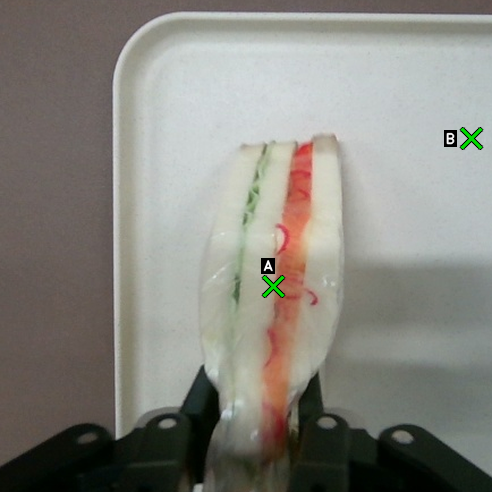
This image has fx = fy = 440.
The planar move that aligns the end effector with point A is 0.5 cm right and 4.0 cm up.
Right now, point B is 14.6 cm from the gripper tips.
